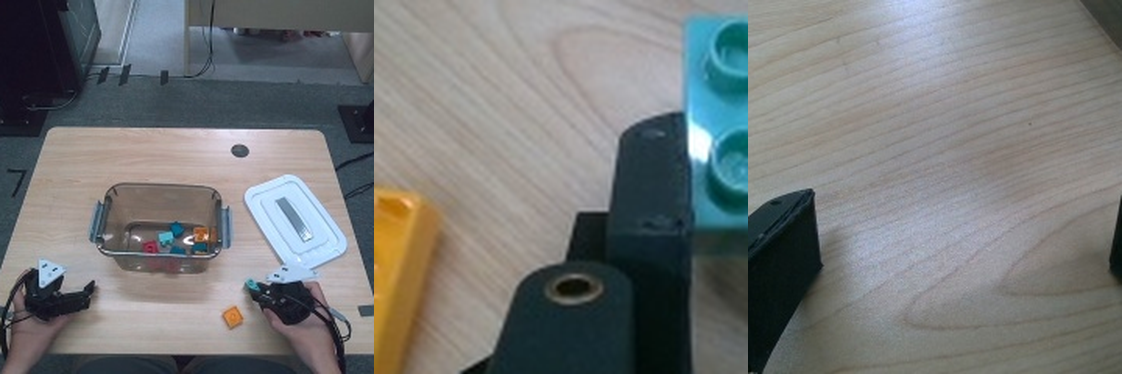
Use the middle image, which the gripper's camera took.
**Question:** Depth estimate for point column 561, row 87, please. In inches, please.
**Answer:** 5.4 inches

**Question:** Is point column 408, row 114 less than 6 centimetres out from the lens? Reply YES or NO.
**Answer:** NO

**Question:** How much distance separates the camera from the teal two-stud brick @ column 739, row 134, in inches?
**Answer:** 3.4 inches

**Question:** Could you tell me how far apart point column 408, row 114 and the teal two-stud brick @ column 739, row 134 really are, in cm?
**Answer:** 7.5 centimetres

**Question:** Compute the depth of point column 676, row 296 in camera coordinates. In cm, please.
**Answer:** 7.4 centimetres

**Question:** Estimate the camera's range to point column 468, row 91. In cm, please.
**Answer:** 14.1 centimetres

